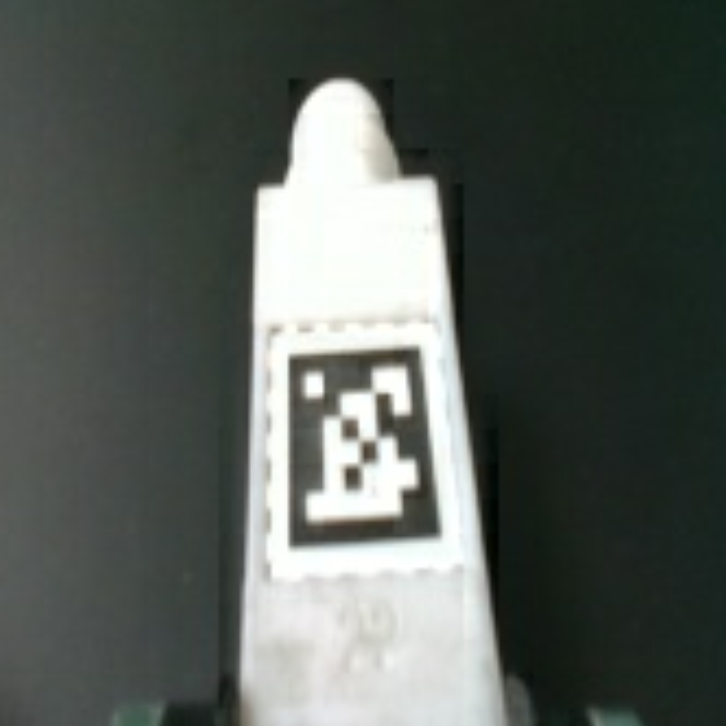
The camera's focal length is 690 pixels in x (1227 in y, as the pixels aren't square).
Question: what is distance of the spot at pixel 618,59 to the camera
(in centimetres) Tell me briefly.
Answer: Close to 19 centimeters.

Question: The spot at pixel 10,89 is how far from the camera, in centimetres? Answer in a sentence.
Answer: I'd say 17 centimeters.

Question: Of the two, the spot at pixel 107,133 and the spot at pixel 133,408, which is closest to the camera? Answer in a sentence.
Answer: The spot at pixel 133,408 is nearer the lens.

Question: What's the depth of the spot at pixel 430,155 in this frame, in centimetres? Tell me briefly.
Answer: Roughly 17 centimeters.

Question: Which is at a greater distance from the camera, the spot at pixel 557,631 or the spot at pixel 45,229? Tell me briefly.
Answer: Probably the spot at pixel 45,229.

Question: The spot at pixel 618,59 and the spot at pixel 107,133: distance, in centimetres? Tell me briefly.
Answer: About 13 centimeters, straight-line.

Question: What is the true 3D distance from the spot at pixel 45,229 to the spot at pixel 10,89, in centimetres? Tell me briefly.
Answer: Close to 4 centimeters.

